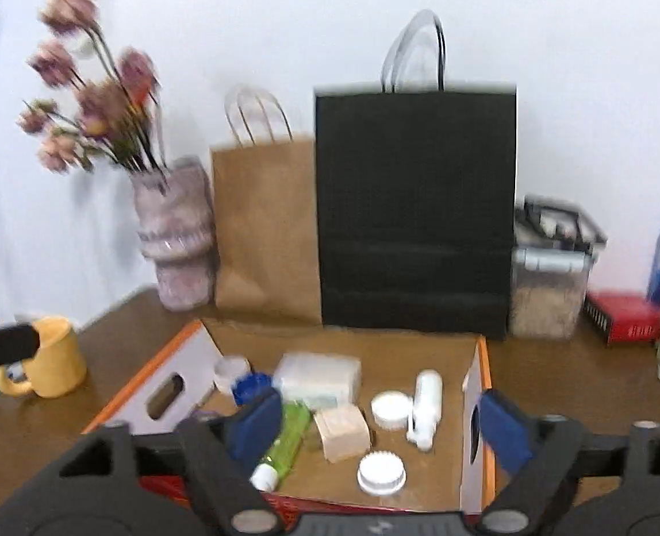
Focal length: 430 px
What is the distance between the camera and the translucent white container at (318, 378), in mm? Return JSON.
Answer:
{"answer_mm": 431}
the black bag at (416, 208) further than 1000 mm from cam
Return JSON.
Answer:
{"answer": false}
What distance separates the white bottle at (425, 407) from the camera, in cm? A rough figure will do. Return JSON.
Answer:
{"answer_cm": 39}
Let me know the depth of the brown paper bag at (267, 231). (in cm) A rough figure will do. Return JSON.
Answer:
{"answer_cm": 65}
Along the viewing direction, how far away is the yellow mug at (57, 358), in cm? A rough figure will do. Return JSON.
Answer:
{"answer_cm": 47}
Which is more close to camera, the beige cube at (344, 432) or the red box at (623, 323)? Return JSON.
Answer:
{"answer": "beige cube"}
